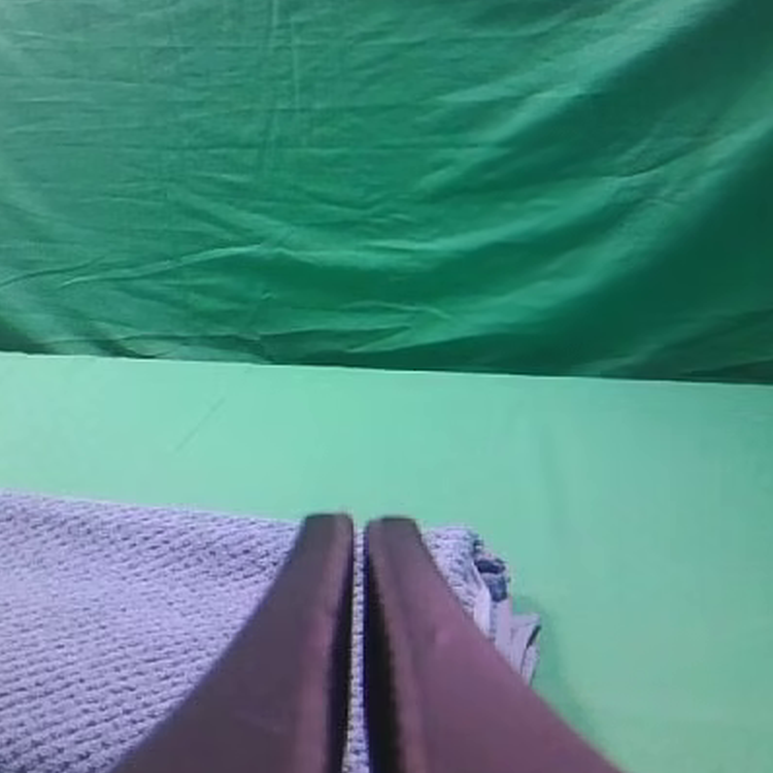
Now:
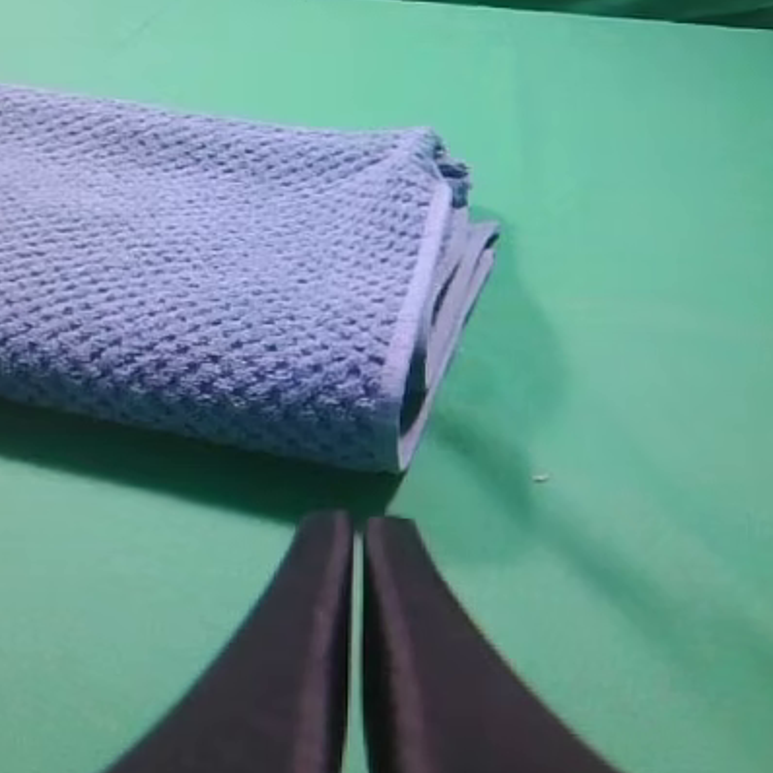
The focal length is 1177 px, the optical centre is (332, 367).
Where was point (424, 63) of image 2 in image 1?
[455, 434]
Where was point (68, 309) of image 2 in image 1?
hidden
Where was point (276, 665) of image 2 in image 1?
on the gripper
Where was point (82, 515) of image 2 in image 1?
out of view
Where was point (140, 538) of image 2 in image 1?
out of view
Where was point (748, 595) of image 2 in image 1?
out of view
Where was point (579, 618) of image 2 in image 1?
out of view
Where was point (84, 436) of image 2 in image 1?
out of view
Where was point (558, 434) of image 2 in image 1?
out of view
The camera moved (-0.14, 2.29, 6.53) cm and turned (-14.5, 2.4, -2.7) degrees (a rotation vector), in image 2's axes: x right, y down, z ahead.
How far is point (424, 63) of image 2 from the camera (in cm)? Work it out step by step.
Same point in image 1: (455, 434)
Lens distortion: small
Without the rotation = (455, 434) rotated by (14.5, -2.4, 2.7) degrees = (411, 138)
Disparity in y = 138 − 63 = 75 px
Pixels from centre = 138 − 367 = -229 px
Depth = (focal length × move down − pixels from centre × move ahead) / disparity = (1177 × 2.29 − (-229) × 6.53) / 75 = (2695.33 − (-1495.37)) / 75 = 4190.7 / 75 = 55.9 cm
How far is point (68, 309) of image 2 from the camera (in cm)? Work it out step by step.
Same point in image 1: hidden, so can't triangulate
Depth ≈ 34.7 cm
